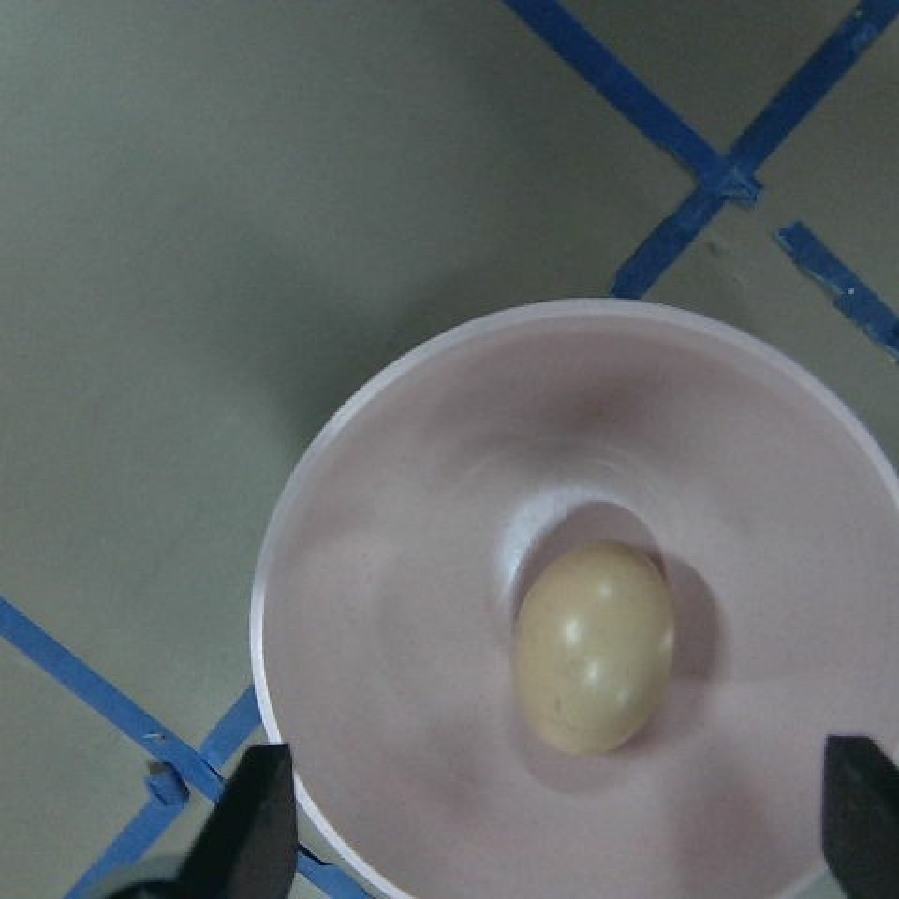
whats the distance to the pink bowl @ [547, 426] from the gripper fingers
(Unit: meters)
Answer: 0.100 meters
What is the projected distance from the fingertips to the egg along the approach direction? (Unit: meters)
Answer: 0.060 meters
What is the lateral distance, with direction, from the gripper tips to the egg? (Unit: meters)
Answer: Right: 0.015 meters
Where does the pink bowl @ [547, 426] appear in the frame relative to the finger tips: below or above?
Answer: Above
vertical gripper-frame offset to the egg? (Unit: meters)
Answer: Up: 0.005 meters
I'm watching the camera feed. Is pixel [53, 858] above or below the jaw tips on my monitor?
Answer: Below
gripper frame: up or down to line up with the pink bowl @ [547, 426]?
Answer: Up
